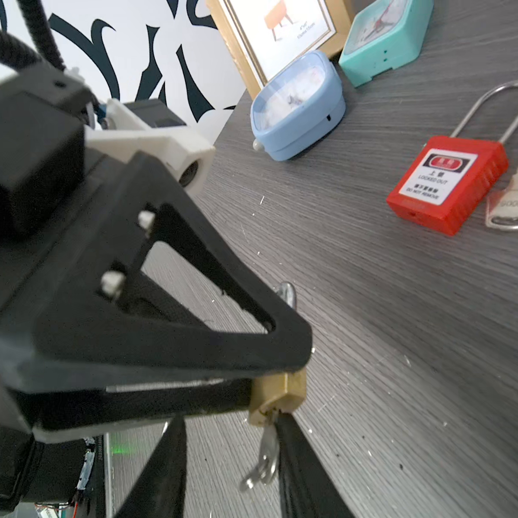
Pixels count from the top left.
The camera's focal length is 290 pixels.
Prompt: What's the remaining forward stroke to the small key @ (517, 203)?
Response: About 3.2 inches along the axis.

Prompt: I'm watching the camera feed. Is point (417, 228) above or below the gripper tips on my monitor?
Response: In the image, point (417, 228) is above the gripper tips.

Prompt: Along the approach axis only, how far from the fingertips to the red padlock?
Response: 3.9 inches or so.

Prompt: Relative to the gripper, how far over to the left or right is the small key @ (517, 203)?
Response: 5.7 inches right.

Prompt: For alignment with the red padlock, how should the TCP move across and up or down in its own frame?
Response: I'd say 4.9 inches right and 2.3 inches up.

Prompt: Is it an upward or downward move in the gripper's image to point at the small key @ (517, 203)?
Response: Up, in the image.

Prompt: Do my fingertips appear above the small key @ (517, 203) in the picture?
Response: No.

